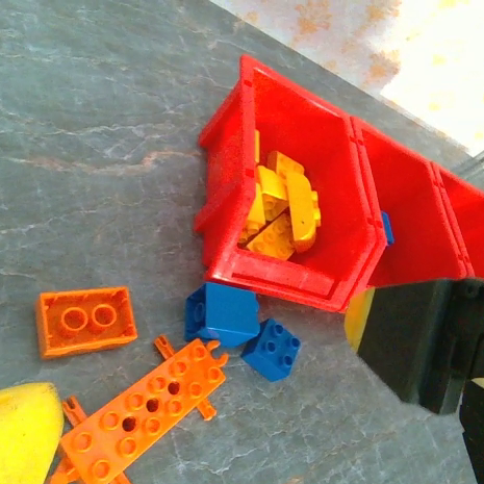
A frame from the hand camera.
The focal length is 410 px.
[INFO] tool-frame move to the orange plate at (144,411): left: 62 mm, then down: 105 mm, then forward: 93 mm
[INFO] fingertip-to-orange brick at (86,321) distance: 161 mm
